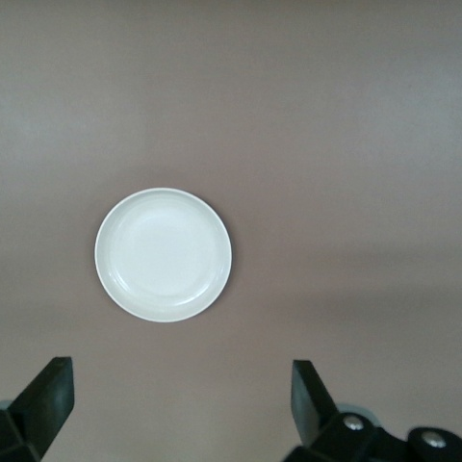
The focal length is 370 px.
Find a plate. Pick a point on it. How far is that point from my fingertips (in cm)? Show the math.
Where the fingertips would meet: pixel (185, 368), depth: about 16.4 cm
Plate: pixel (164, 245), depth: about 55.6 cm
Ahead = object depth - fingertip depth = 55.6 - 16.4 = 39.2 cm
Right of the fingertips: about -5.8 cm
Down from the fingertips: about -4.0 cm
Distance = sqrt(ahead^2 + right^2 + down^2) = sqrt(39.2^2 + (-5.8)^2 + (-4.0)^2) = 39.8 cm
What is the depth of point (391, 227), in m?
0.548
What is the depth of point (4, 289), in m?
0.578
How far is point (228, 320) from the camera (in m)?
0.576
